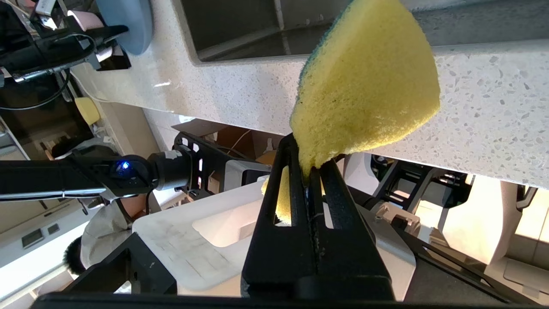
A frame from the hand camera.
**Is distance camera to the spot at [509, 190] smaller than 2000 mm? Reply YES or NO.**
YES

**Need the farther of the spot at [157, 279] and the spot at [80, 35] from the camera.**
The spot at [80, 35]

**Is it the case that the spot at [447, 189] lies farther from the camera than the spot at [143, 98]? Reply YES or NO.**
YES

